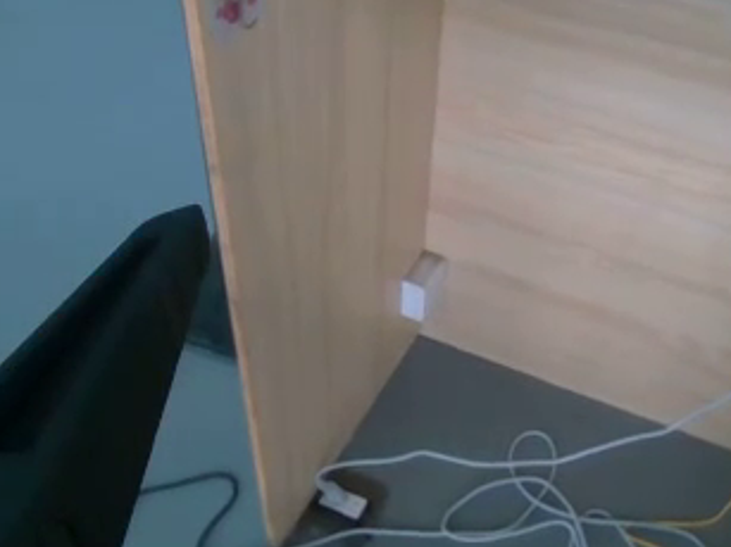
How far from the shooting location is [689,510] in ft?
3.881

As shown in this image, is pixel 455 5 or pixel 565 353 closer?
pixel 455 5

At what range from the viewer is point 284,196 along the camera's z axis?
30.86 inches

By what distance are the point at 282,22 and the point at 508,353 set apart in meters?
0.841

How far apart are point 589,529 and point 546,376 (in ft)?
0.910

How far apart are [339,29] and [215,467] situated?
78.5 centimetres

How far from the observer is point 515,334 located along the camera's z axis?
1.319m

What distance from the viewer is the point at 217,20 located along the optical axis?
0.581 m

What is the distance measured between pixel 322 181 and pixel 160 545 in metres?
0.667

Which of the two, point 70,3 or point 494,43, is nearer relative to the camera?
point 494,43

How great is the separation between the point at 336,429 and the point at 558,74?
2.050 feet

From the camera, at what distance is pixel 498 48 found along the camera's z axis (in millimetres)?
987

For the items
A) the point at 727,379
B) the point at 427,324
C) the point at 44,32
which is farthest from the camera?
the point at 44,32

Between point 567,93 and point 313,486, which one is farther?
point 313,486

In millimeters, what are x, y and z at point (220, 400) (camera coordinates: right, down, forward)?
(-239, 213, 1355)

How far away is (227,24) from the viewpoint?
59.6 centimetres

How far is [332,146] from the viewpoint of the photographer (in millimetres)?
838

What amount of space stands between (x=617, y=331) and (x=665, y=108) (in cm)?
40.6

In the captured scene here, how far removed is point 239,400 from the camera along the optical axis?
1352 mm

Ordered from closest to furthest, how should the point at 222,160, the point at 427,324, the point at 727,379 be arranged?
the point at 222,160
the point at 727,379
the point at 427,324

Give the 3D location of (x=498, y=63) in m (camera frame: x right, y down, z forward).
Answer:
(0.175, -0.275, 1.000)

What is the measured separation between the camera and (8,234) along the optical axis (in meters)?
1.633

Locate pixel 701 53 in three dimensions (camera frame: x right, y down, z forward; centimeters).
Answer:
(39.4, -25.9, 87.4)
